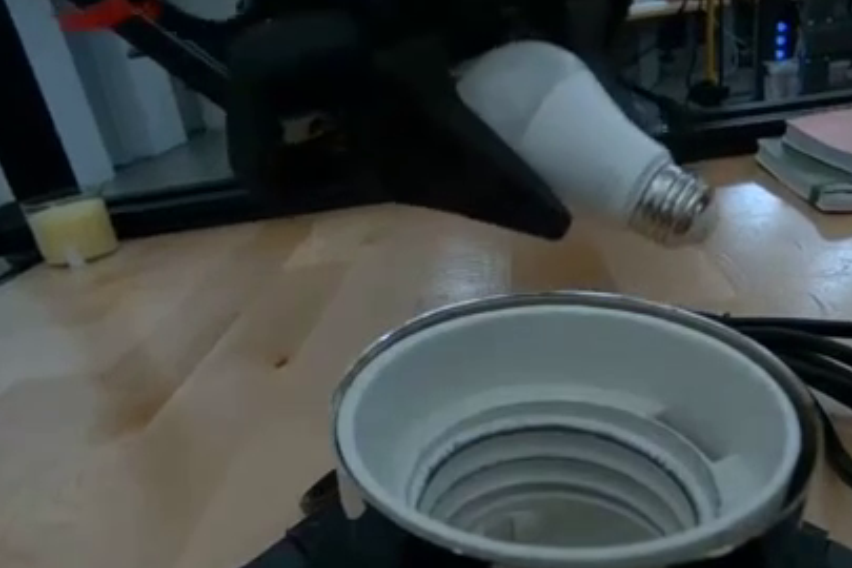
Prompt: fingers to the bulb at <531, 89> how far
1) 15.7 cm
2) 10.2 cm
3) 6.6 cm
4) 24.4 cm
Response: 1)

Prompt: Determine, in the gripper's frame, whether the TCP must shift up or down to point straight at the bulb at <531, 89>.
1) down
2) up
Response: 2)

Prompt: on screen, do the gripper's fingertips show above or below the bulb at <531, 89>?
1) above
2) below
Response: 2)

